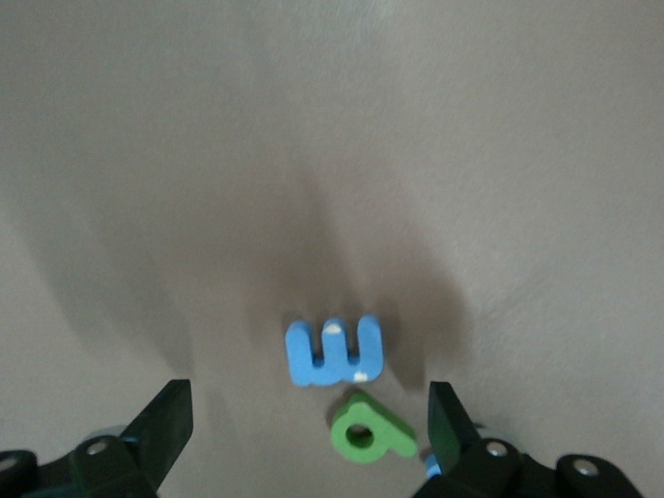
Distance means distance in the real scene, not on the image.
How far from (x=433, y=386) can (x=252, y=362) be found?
7.2 centimetres

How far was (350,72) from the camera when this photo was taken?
5.56 inches

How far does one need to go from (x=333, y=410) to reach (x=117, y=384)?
0.092 m

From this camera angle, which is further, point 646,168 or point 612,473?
point 646,168

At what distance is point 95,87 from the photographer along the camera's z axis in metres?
0.148

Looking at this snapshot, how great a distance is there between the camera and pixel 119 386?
0.558 feet

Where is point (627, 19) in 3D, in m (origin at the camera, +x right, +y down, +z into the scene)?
(0.096, -0.077, 0.132)

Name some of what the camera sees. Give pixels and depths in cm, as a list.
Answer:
- green letter [371,427]: 15.7 cm
- blue letter [333,352]: 15.3 cm

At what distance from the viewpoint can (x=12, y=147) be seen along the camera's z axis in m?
0.155

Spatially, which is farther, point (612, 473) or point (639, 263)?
point (639, 263)

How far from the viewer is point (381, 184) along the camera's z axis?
5.80 inches

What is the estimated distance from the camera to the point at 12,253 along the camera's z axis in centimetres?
16.3

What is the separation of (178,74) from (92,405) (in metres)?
0.142

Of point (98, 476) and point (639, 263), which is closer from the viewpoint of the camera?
point (98, 476)

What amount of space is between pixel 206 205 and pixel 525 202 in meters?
0.118

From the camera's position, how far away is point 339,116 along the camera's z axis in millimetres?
144

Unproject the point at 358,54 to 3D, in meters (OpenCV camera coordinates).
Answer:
(0.008, -0.070, 0.140)

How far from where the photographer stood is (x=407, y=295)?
0.506ft
